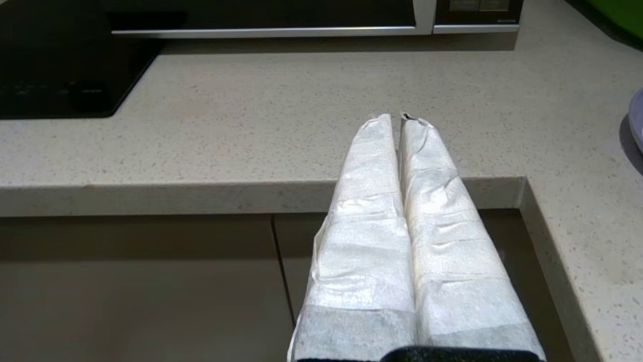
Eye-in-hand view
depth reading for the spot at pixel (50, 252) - 46.3cm
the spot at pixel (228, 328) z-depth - 55.9cm
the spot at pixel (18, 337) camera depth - 60.0cm
